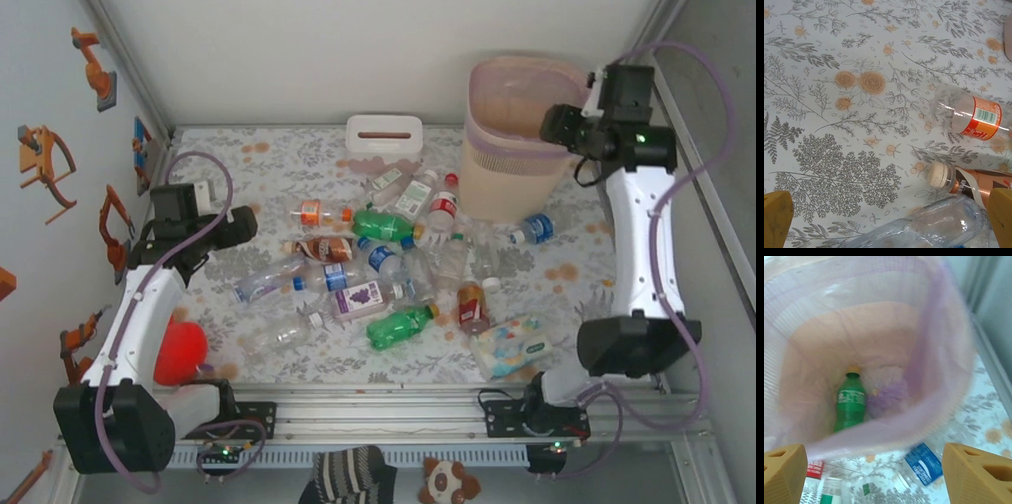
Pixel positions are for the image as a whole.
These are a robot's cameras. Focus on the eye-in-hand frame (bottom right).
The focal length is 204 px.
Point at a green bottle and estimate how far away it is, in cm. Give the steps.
Position in the image: (849, 404)
Endpoints: (837, 398), (865, 401)
Size in pixels = sqrt((865 - 837)**2 + (401 - 398)**2) = 28 px
Physical size ~ 6.0 cm
Depth = focal length * physical size / size in pixels = 204 * 6.0 / 28 = 43.7 cm
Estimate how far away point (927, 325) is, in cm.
28.1
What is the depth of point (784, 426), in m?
0.267
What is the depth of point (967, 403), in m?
0.432
